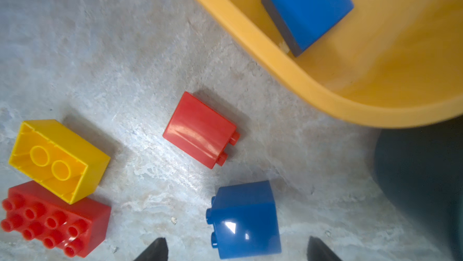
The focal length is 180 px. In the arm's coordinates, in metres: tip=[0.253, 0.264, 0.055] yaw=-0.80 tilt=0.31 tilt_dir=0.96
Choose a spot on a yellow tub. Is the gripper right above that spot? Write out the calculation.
Yellow tub: pixel (325, 99)
Going straight down, the gripper lands at: (237, 233)
Offset right in the image: about 0.029 m
Offset up in the image: about 0.070 m
Image right, in the arm's axes = (cos(yaw), sin(yaw)) = (cos(-0.80), sin(-0.80)) = (0.697, -0.717)
Image up, in the arm's axes = (-sin(yaw), cos(yaw)) = (0.717, 0.697)
Move = offset right * image right + offset up * image up = 0.029 * (0.697, -0.717) + 0.070 * (0.717, 0.697) = (0.070, 0.028) m
Target = tip + move = (0.253, 0.264) + (0.070, 0.028) = (0.323, 0.292) m
Distance to move = sqrt(0.070^2 + 0.028^2) = 0.075 m
Lined up (within 0.02 m)? 0.075 >= 0.02, so no
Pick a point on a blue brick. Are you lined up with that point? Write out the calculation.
Blue brick: pixel (244, 221)
Going straight down, the gripper lands at: (237, 233)
Offset right in the image: about 0.004 m
Offset up in the image: about 0.007 m
Image right, in the arm's axes = (cos(yaw), sin(yaw)) = (cos(-0.80), sin(-0.80)) = (0.697, -0.717)
Image up, in the arm's axes = (-sin(yaw), cos(yaw)) = (0.717, 0.697)
Move = offset right * image right + offset up * image up = 0.004 * (0.697, -0.717) + 0.007 * (0.717, 0.697) = (0.008, 0.002) m
Target = tip + move = (0.253, 0.264) + (0.008, 0.002) = (0.261, 0.266) m
Distance to move = sqrt(0.008^2 + 0.002^2) = 0.008 m
Lined up (within 0.02 m)? 0.008 < 0.02, so yes
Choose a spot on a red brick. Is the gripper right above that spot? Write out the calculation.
Red brick: pixel (199, 129)
Going straight down, the gripper lands at: (237, 233)
Offset right in the image: about -0.025 m
Offset up in the image: about 0.056 m
Image right, in the arm's axes = (cos(yaw), sin(yaw)) = (cos(-0.80), sin(-0.80)) = (0.697, -0.717)
Image up, in the arm's axes = (-sin(yaw), cos(yaw)) = (0.717, 0.697)
Move = offset right * image right + offset up * image up = -0.025 * (0.697, -0.717) + 0.056 * (0.717, 0.697) = (0.023, 0.057) m
Target = tip + move = (0.253, 0.264) + (0.023, 0.057) = (0.276, 0.321) m
Distance to move = sqrt(0.023^2 + 0.057^2) = 0.061 m
Lined up (within 0.02 m)? 0.061 >= 0.02, so no
